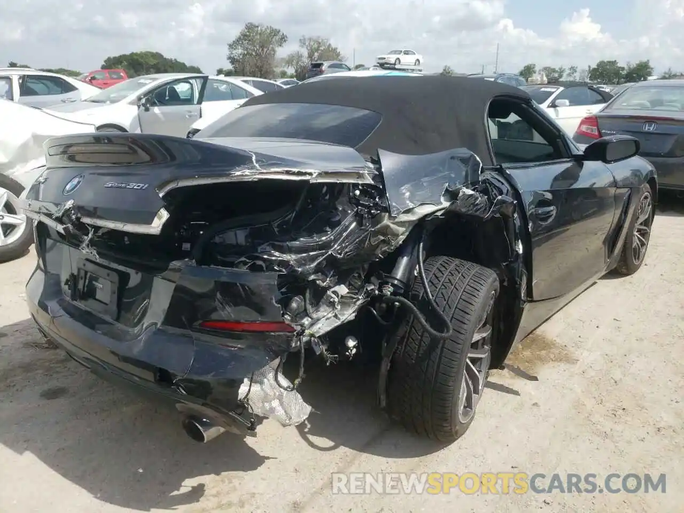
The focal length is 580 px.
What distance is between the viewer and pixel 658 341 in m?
3.81

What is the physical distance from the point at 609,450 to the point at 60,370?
9.44 feet

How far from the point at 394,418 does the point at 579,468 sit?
2.77 feet

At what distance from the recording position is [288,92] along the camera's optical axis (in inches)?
140

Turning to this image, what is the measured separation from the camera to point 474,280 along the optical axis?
8.63 ft

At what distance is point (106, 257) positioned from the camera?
7.52 feet

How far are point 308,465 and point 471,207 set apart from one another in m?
1.35

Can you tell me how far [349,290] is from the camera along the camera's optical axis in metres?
2.22

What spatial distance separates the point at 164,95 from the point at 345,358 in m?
7.62

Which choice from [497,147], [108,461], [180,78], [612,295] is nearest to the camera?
[108,461]

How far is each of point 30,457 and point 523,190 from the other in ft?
8.50

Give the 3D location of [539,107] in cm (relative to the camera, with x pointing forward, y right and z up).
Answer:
(359, 123, 93)

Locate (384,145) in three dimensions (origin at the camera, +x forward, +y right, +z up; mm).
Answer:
(2805, 206, 538)

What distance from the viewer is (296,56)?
51688 millimetres

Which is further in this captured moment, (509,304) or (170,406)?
(509,304)

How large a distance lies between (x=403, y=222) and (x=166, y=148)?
3.02ft

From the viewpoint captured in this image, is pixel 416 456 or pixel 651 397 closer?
pixel 416 456

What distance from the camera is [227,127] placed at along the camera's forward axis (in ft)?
10.8

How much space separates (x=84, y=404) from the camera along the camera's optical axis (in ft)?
9.48

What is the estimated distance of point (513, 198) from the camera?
2863mm

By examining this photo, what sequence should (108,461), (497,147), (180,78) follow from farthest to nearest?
(180,78) → (497,147) → (108,461)

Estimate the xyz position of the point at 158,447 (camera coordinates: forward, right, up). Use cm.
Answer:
(260, -82, -86)

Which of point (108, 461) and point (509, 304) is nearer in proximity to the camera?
point (108, 461)
